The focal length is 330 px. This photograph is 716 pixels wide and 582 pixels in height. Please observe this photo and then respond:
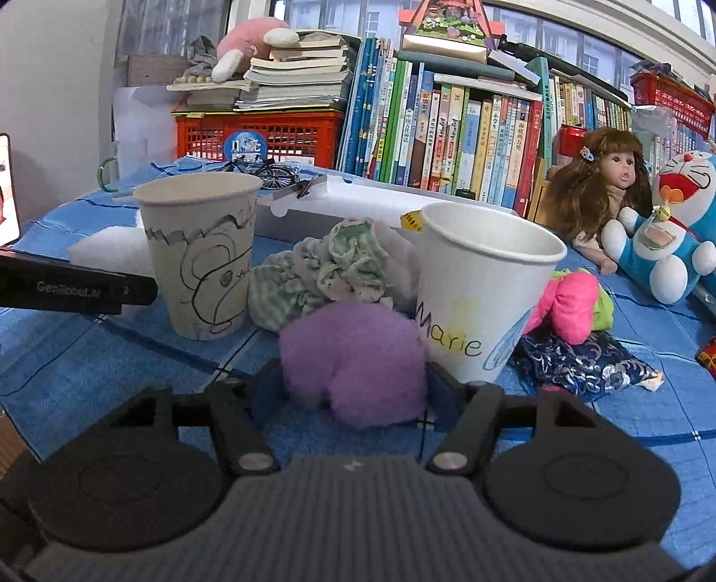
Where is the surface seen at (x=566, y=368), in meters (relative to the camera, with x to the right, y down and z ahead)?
(0.117, 0.046, 0.154)

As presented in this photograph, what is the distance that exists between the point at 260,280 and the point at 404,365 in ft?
0.358

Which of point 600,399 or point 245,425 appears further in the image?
point 600,399

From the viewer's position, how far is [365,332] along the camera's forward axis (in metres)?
0.133

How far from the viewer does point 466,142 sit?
554mm

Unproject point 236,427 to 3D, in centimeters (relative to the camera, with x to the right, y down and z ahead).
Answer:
(-2.7, 3.2, 6.8)

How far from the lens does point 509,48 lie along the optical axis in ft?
1.603

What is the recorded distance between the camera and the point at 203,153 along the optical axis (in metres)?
0.628

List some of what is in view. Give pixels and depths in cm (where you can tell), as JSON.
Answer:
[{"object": "doll", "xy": [600, 184], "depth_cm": 40.0}, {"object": "purple pompom", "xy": [354, 358], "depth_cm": 12.7}, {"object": "blue plush", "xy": [671, 233]}, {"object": "drawing", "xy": [202, 255], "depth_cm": 15.9}, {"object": "dark patterned pouch", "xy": [577, 363], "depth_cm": 15.5}, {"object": "green checked cloth", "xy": [331, 273], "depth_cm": 17.2}]

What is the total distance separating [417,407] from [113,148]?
679 millimetres

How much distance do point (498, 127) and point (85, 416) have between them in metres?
0.669

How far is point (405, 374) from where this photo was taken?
4.96 inches

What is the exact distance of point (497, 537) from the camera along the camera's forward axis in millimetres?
35

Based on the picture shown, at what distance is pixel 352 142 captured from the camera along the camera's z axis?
568mm

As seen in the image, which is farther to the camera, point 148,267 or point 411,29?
point 411,29

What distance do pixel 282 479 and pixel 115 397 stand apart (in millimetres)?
142

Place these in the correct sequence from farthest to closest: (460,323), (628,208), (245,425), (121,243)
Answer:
(628,208)
(121,243)
(460,323)
(245,425)

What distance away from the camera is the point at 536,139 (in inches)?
18.77
